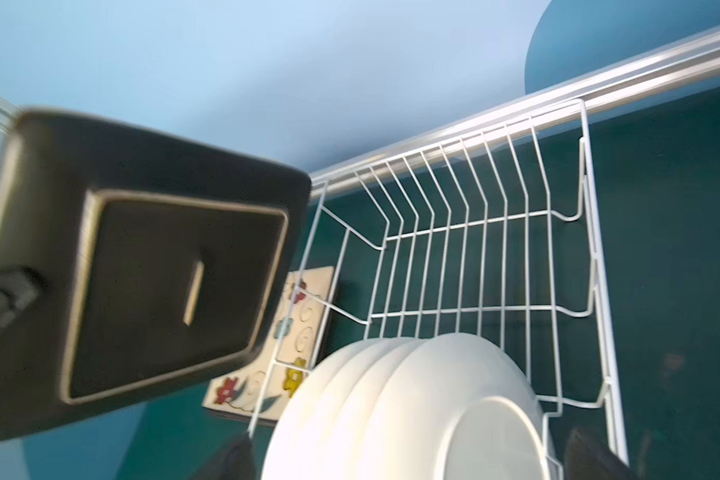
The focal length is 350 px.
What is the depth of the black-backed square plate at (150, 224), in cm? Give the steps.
Physical size ≈ 18.7 cm
Edges: (108, 410), (163, 134)
Size in the image = √((163 - 108)² + (410 - 134)²) = 281 px
Depth = focal length · physical size / size in the image = 350 · 18.7 / 281 = 23.3 cm
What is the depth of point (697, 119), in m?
0.381
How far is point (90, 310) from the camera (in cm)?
22.6
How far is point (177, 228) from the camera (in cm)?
24.7
